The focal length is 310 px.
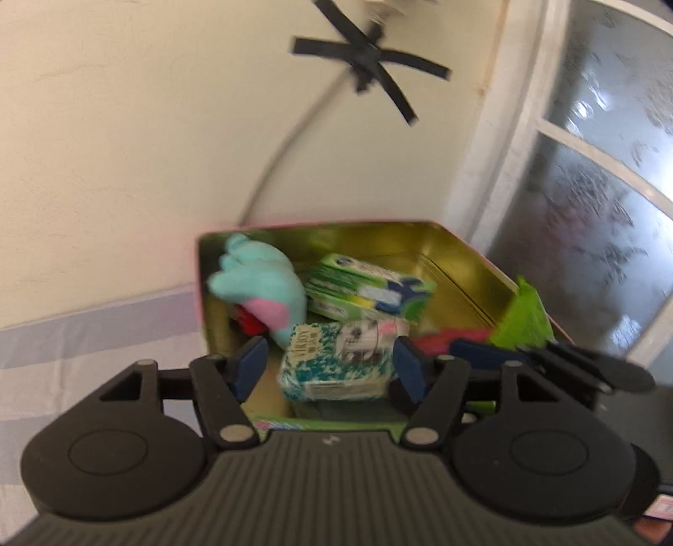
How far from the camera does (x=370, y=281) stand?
11.95 inches

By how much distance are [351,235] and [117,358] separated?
276mm

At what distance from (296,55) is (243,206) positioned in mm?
158

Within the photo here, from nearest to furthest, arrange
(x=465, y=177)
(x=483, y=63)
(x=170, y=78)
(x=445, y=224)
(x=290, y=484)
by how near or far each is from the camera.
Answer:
(x=290, y=484) → (x=170, y=78) → (x=483, y=63) → (x=465, y=177) → (x=445, y=224)

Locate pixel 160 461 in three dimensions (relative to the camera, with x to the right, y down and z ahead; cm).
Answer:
(-3.4, 3.9, 4.7)

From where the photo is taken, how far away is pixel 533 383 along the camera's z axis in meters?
0.075

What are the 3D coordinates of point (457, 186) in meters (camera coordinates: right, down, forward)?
(0.216, -0.138, 0.478)

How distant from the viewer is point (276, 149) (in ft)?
0.937

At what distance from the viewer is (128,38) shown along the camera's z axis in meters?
0.149

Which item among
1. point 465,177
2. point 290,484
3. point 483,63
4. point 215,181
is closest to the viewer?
point 290,484

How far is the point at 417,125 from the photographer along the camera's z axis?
36.2cm

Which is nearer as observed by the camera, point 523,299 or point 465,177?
point 523,299

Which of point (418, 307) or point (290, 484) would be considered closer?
point (290, 484)

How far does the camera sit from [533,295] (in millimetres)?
212

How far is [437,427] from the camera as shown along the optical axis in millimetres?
61

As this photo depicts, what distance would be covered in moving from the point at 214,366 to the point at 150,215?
21.8 centimetres

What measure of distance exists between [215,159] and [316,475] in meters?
0.270

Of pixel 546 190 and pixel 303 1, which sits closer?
pixel 303 1

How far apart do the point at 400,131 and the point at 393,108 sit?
0.035m

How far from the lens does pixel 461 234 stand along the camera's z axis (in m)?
0.515

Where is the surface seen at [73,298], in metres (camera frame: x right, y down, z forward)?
(-0.258, 0.029, 0.239)

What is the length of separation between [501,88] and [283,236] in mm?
391

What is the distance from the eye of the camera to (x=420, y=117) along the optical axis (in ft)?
1.169
